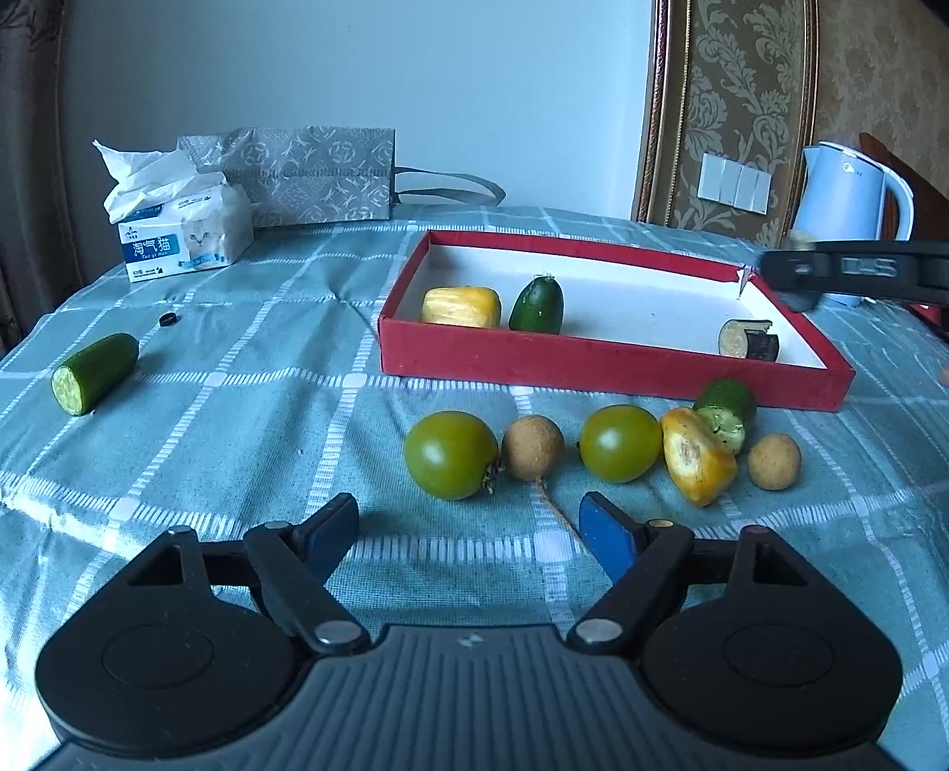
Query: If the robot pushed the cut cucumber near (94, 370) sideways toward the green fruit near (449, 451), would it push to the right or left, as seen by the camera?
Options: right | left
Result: right
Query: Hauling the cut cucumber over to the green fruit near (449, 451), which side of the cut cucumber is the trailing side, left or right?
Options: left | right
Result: left
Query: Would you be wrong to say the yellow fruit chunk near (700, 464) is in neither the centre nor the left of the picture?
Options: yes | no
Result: no
